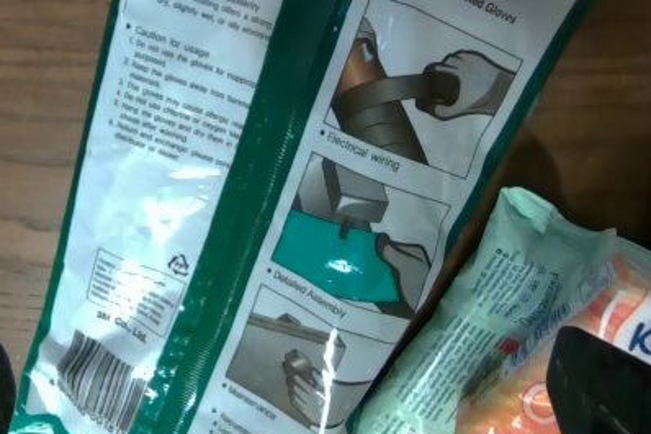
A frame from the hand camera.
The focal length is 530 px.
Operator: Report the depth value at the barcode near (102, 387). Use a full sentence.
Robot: The barcode near (102, 387) is at a depth of 7.9 inches.
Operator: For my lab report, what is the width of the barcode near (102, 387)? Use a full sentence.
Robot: The breadth of the barcode near (102, 387) is about 1.4 inches.
